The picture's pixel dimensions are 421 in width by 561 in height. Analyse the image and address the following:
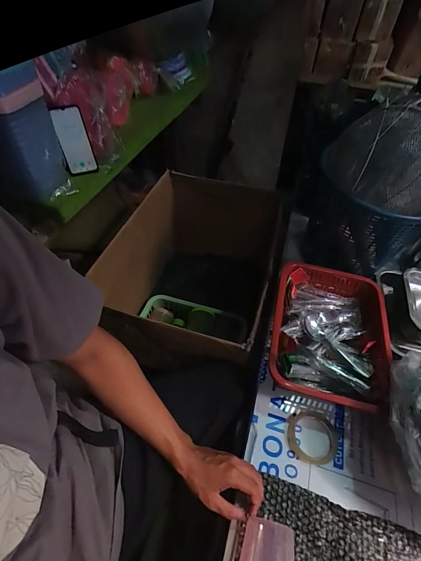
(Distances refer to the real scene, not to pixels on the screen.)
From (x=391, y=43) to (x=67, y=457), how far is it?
1.877 m

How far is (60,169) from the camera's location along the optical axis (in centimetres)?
70.5

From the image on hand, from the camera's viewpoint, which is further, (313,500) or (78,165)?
(78,165)

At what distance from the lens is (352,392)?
0.620m

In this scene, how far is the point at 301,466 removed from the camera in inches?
22.34

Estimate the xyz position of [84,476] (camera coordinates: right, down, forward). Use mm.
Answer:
(-169, 264, 404)

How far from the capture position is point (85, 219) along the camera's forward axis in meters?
1.306

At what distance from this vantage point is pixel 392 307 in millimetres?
820

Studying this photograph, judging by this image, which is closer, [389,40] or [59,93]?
[59,93]

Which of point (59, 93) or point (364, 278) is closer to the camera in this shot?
point (59, 93)

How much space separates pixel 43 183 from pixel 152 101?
540mm

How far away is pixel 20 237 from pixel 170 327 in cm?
46.3

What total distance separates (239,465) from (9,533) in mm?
322

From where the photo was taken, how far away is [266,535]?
0.481m

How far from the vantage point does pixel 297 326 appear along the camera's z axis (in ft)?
2.286

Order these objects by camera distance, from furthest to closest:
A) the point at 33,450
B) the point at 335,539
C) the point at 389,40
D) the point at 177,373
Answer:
the point at 389,40 → the point at 177,373 → the point at 335,539 → the point at 33,450

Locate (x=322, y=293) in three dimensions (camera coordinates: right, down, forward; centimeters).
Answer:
(29.7, 3.5, 79.8)

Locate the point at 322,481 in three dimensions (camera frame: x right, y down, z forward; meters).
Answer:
(0.207, 0.371, 0.554)

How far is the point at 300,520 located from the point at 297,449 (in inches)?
4.32

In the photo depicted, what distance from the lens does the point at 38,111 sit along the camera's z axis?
0.600 m

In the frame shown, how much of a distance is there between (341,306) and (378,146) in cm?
37.7

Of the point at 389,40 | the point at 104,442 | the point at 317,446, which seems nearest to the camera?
the point at 104,442

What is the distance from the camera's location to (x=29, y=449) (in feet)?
1.036
